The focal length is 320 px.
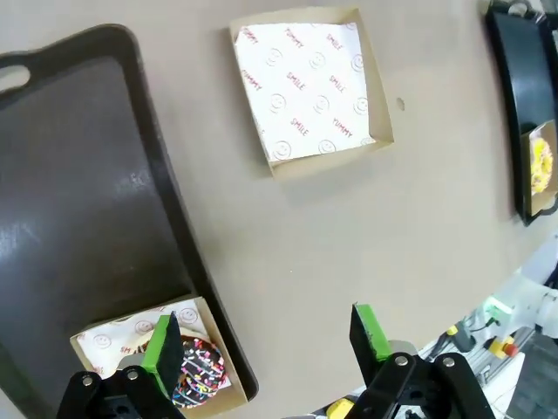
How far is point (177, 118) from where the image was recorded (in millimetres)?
251

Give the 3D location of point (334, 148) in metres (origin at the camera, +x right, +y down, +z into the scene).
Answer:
(0.059, -0.065, 0.298)

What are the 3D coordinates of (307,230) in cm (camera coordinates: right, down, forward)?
(3.4, 1.4, 31.1)

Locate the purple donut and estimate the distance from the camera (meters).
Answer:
(197, 376), 0.254 meters

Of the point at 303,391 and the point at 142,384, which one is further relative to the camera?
the point at 303,391

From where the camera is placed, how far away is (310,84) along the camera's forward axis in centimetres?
28.0

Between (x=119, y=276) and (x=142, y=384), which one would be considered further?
(x=119, y=276)

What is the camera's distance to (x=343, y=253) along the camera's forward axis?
13.06 inches

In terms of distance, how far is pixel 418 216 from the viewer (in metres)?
0.362

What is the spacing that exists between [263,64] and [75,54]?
167 mm

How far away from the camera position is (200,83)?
251 mm

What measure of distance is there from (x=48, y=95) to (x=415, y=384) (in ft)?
1.005

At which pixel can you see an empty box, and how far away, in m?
[310, 82], 0.279 m

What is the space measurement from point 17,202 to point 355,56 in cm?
34.1

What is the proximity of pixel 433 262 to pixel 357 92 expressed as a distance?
0.814 feet

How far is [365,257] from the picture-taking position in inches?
13.53

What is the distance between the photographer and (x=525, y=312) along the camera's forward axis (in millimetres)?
575

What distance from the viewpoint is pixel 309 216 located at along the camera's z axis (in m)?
0.310

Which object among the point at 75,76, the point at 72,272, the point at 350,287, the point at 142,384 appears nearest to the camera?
the point at 142,384
